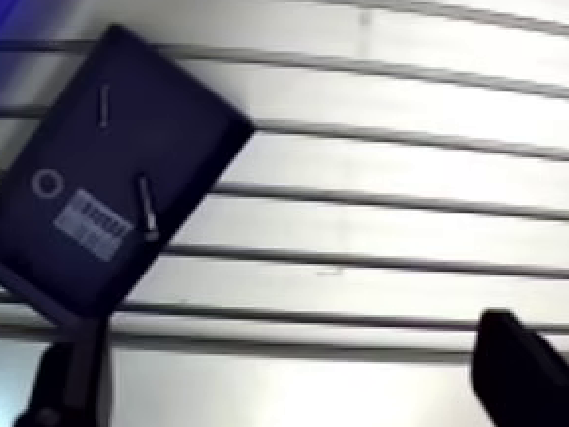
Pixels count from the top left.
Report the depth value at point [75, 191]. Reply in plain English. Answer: Point [75, 191] sits 54.8 centimeters from the camera.
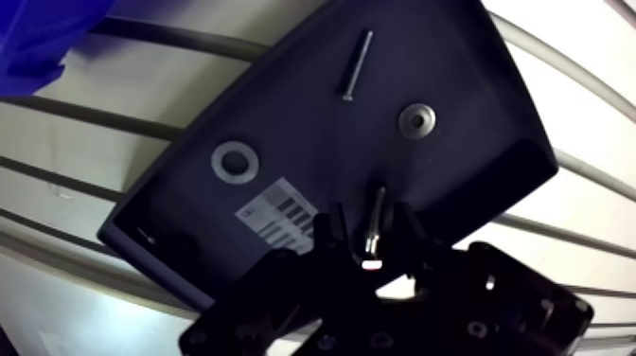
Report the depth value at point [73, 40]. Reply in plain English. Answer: Point [73, 40] sits 12.8 centimeters from the camera.
